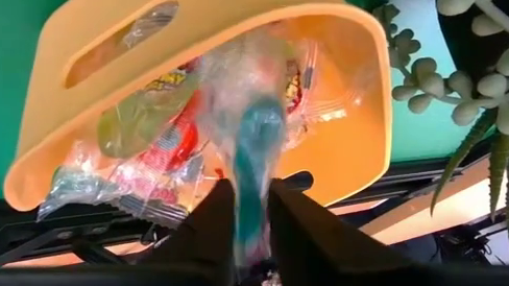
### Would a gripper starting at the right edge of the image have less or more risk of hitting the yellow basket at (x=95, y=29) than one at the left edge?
less

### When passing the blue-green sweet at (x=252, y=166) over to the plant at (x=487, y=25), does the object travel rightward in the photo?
yes

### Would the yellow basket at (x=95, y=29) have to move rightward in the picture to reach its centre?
yes

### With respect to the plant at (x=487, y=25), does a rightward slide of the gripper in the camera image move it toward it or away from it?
toward it

